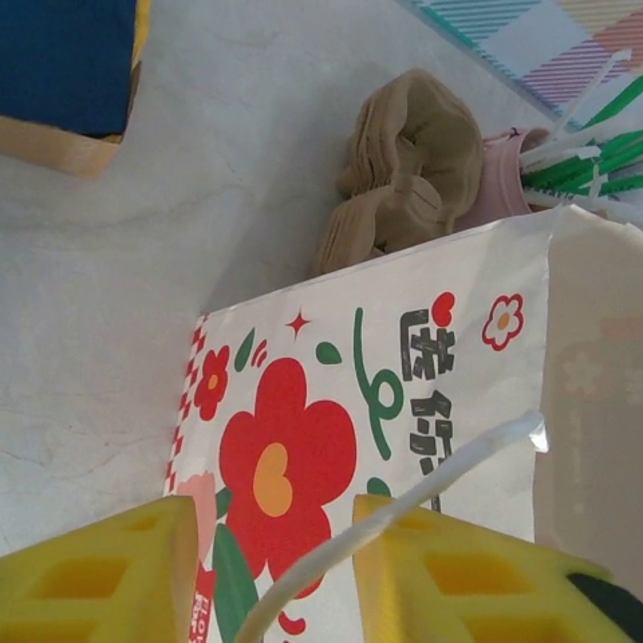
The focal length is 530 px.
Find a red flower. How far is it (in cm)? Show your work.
Position in the image: (210, 391)
Edges: (203, 418), (222, 347)
Size in pixels = sqrt((222 - 203)^2 + (418 - 347)^2) = 73 px
Physical size ≈ 4.5 cm
Distance from the camera = focal length * physical size / size in pixels = 530 * 4.5 / 73 = 32.7 cm
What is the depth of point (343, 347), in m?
0.22
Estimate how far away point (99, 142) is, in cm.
29.2
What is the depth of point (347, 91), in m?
0.48
